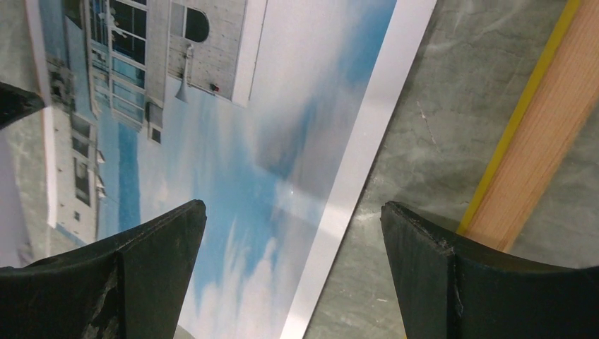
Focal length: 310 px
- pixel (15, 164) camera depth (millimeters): 359
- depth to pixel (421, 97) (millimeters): 131
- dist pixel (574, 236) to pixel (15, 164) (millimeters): 510
